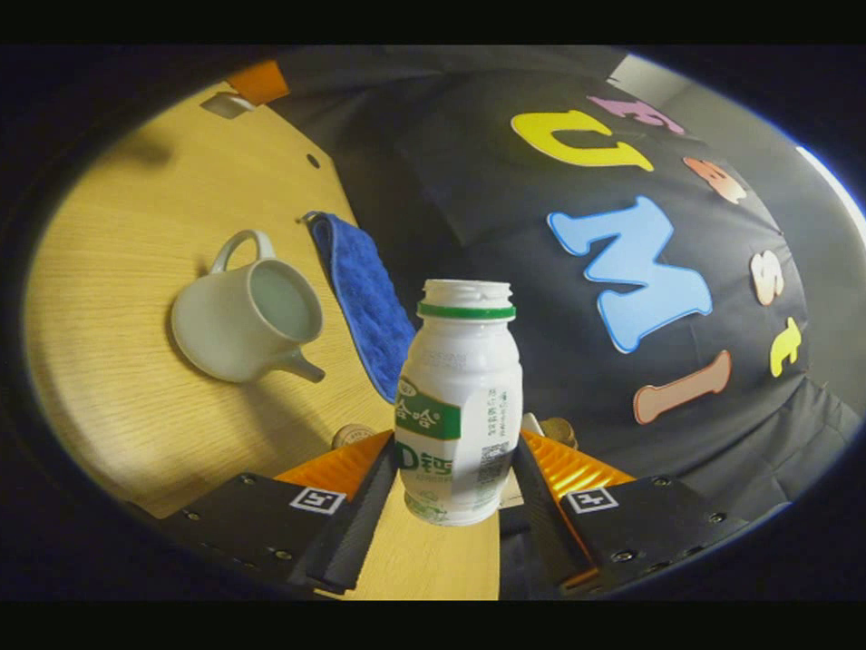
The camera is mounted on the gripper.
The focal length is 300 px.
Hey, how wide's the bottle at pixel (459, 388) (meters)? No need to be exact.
0.05 m
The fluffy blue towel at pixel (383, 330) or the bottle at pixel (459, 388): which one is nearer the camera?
the bottle
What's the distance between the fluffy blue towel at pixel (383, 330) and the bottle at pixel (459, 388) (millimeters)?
339 mm
